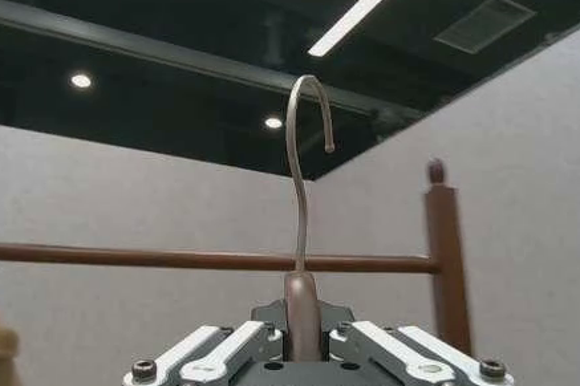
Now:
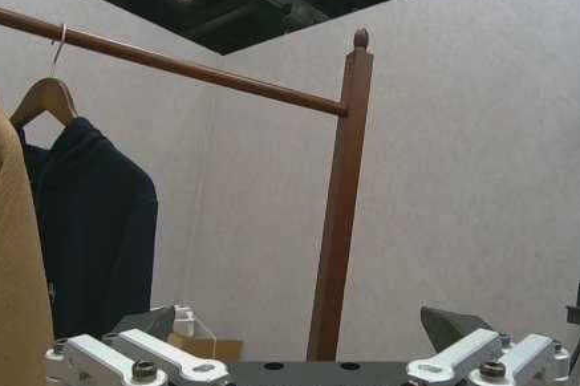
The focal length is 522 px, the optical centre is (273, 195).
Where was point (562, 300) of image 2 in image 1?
out of view
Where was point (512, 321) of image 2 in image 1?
out of view
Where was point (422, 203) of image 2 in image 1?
[574, 319]
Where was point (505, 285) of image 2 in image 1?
out of view
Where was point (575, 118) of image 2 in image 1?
out of view
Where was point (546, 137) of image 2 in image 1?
out of view
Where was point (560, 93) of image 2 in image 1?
out of view
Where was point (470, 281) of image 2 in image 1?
out of view
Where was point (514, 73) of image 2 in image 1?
out of view
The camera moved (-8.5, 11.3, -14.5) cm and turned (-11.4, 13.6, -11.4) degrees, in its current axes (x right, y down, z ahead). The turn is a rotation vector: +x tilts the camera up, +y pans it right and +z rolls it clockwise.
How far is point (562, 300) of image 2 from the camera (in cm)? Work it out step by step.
In image 1: out of view, so can't triangulate
Depth by eye ~ 132.2 cm
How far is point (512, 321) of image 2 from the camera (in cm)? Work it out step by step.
In image 1: out of view, so can't triangulate
Depth by eye ~ 136.4 cm
